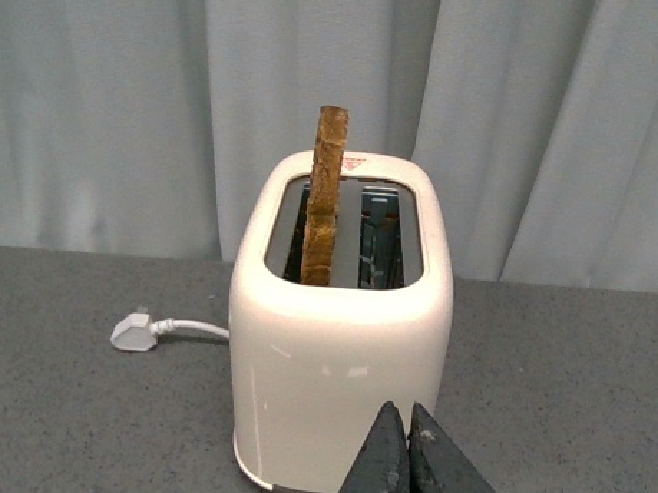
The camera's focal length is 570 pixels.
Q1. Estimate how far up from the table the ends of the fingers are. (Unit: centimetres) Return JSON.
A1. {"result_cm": 26}

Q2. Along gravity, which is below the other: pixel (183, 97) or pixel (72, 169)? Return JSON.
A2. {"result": "pixel (72, 169)"}

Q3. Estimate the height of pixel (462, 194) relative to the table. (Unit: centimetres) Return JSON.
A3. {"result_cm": 10}

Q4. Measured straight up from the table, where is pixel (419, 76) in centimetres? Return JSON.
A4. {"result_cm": 20}

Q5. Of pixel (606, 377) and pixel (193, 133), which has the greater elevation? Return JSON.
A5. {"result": "pixel (193, 133)"}

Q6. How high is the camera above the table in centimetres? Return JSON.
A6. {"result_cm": 33}

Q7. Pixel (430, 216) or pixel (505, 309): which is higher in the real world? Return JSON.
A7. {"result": "pixel (430, 216)"}

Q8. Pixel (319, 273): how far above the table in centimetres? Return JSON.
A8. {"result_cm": 17}

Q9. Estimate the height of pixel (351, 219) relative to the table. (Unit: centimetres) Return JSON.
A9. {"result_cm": 16}

